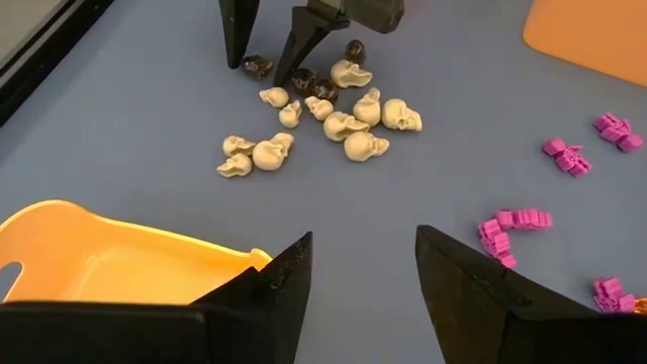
How far does the camera sit from the orange tray at (120, 252), in cm? No need to be exact. 21cm
Depth reading at the surface at (447, 307), in cm? No need to be exact. 8cm
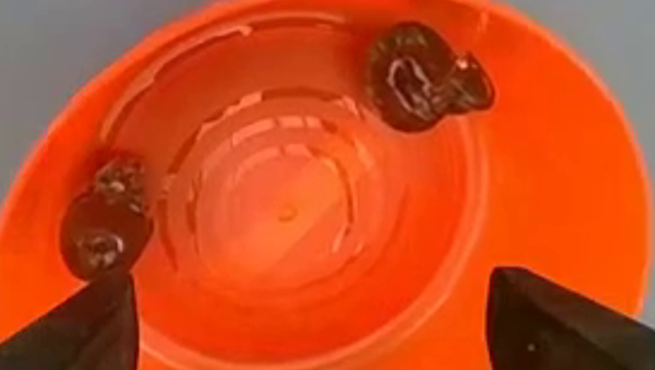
How far does the camera sit from the ribbed red bowl at (454, 347), in cm? No need to be exact. 19cm
Depth reading at the surface at (399, 130), in cm? No need to be exact. 16cm
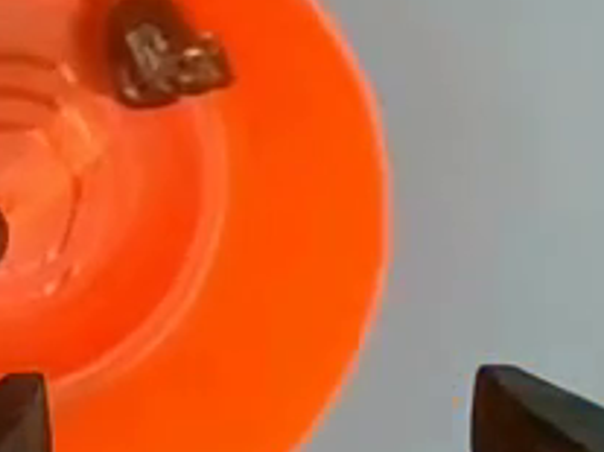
How far does the camera sit from the surface at (106, 118), in cm? No need to be exact. 18cm
Depth reading at the surface at (65, 33), in cm? No need to be exact. 17cm
